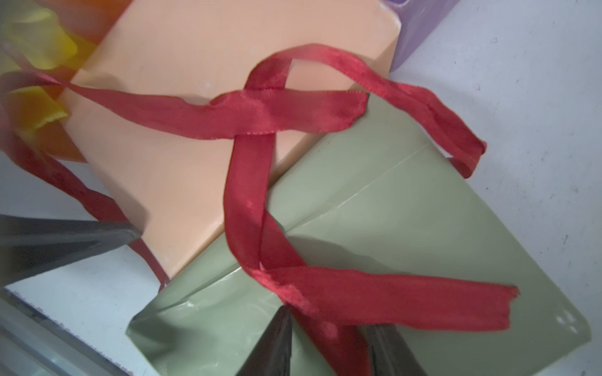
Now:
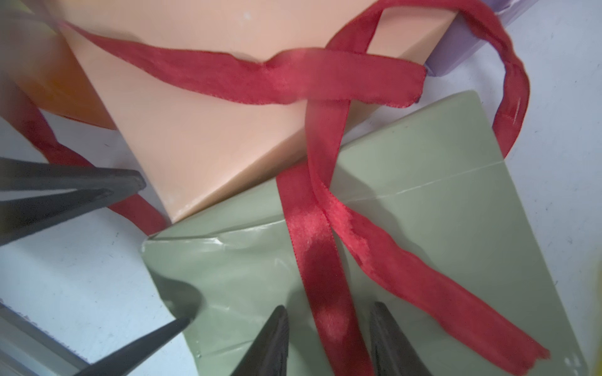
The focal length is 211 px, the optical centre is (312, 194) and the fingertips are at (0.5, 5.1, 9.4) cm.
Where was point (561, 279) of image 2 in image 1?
[571, 234]
